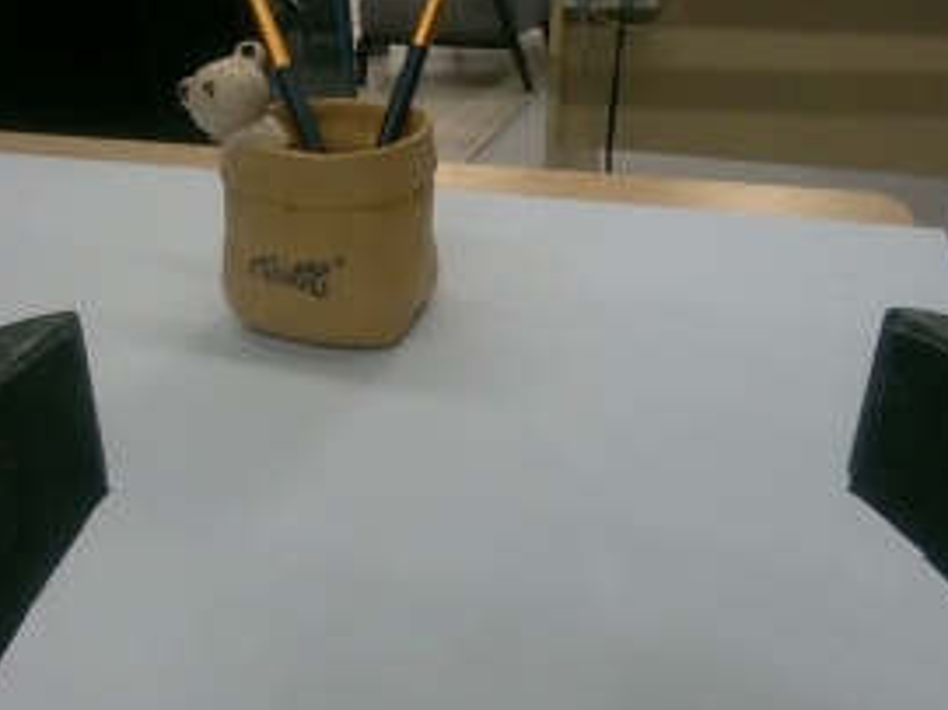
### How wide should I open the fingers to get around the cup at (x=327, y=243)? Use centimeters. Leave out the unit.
7.6

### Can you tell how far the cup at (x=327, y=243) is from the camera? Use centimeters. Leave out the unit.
26.4

